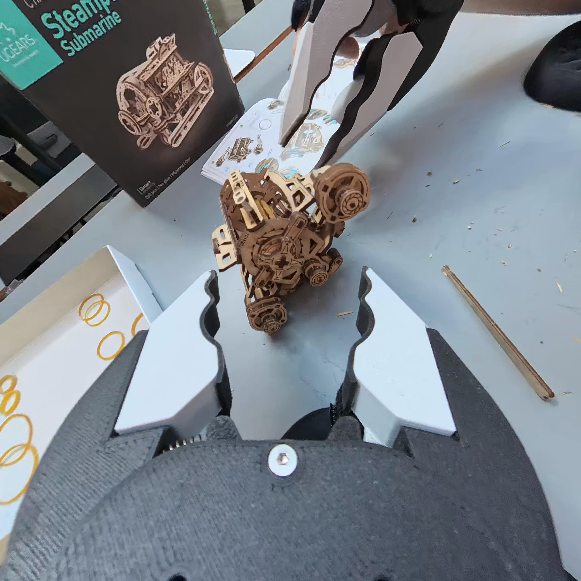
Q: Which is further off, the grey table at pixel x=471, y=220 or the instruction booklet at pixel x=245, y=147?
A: instruction booklet
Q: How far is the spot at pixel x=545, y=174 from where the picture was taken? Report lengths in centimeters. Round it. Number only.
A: 20
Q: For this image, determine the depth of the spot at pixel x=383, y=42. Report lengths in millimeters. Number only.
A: 163
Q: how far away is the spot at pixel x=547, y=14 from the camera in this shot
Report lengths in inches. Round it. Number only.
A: 9
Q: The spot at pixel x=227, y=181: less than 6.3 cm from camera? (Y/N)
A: N.
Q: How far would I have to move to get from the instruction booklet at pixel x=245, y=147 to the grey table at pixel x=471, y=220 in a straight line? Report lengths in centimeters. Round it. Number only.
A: 25
